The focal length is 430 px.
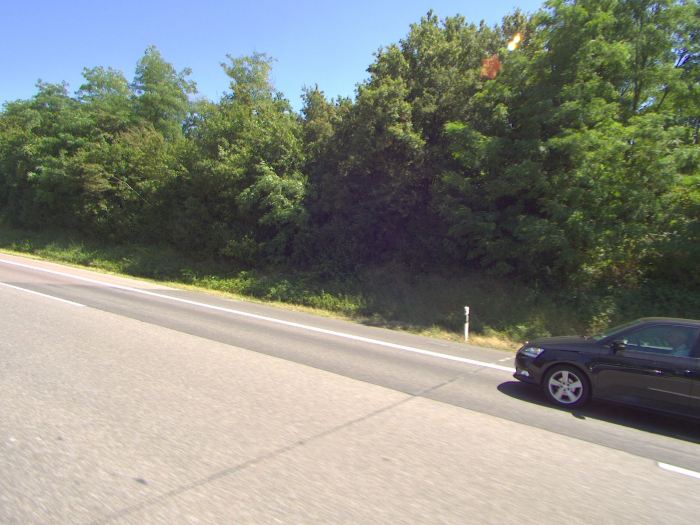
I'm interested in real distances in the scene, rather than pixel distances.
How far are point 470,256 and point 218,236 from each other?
14.5 metres

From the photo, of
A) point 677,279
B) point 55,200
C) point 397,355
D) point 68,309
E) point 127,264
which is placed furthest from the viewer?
point 55,200

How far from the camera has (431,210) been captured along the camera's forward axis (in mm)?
18532

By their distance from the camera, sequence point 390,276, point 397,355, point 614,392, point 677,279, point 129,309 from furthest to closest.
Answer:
point 390,276 → point 677,279 → point 129,309 → point 397,355 → point 614,392

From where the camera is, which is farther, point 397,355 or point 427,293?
point 427,293

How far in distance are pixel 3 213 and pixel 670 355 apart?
60243 mm

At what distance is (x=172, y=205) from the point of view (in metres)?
29.0

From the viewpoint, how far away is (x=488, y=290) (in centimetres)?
1702

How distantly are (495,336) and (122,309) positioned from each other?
434 inches

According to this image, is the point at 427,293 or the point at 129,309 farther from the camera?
the point at 427,293

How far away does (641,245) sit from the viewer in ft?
46.7

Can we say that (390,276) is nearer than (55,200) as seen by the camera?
Yes

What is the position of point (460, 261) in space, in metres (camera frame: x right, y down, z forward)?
(4.89, -0.04, 18.88)

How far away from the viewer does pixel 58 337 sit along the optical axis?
693cm

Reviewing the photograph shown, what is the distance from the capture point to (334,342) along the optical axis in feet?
31.8

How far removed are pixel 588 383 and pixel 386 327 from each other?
890 cm

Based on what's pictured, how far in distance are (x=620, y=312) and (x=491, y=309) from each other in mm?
4155

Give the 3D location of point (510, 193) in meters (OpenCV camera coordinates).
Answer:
(6.10, -2.52, 16.20)

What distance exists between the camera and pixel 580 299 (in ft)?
49.3

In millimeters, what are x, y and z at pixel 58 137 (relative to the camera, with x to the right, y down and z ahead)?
(-24352, -10064, 37470)

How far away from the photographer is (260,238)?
24.1m

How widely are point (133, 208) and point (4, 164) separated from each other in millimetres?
20071

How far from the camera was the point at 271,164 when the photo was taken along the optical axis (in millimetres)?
24202
